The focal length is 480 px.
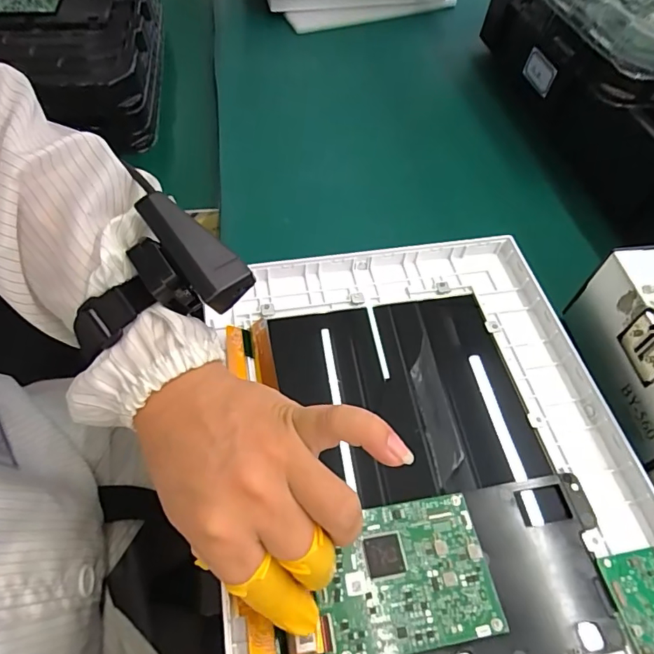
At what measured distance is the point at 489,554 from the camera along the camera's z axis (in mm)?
270

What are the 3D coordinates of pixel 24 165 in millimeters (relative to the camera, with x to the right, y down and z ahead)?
(-153, -81, 233)

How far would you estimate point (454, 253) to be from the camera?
39.8 cm

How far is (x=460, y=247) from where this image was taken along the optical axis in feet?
1.293

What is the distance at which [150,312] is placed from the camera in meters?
0.242

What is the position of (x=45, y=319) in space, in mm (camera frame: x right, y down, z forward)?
(-164, -4, 270)

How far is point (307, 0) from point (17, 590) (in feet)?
2.426

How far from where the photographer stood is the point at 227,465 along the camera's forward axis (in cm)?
20.6

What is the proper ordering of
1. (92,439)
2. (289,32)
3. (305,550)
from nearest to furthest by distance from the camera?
1. (305,550)
2. (92,439)
3. (289,32)

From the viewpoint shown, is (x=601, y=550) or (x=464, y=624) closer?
(x=464, y=624)

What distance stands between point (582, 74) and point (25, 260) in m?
0.468

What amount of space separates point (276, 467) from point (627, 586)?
211 mm

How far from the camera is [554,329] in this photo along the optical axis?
353mm

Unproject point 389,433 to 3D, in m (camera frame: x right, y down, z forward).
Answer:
(0.027, 0.047, 0.211)

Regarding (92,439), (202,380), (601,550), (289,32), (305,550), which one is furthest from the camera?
(289,32)

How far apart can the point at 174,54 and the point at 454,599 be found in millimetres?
758

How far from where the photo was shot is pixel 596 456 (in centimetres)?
31.2

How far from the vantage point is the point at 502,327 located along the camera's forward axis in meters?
0.363

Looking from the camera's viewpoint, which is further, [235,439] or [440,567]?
[440,567]

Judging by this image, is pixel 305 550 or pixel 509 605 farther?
pixel 509 605

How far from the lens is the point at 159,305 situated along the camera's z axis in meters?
0.242

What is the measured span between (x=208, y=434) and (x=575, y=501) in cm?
22.3

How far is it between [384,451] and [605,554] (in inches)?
6.59
